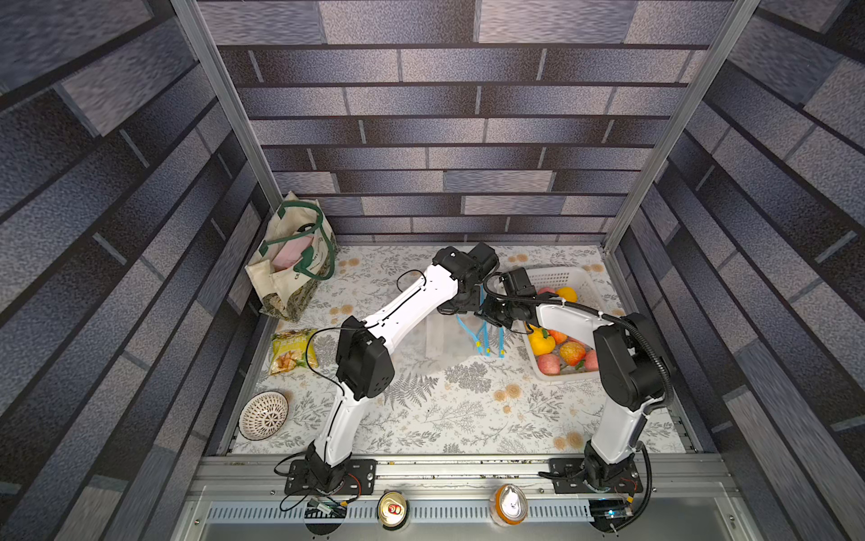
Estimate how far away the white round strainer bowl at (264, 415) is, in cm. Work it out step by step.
Edges: (264, 391), (264, 439)
Real size: about 11.4 cm
Size in pixels = 439 - 391 = 48 px
Focal length: about 330 px
Distance = focal length * real size / size in pixels = 330 * 11.4 / 48 = 78.4 cm
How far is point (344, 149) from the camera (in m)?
0.981
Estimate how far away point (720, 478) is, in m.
0.769
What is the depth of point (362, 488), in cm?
73.8
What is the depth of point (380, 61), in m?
0.807
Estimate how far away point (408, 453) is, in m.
0.791
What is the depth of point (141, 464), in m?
0.617
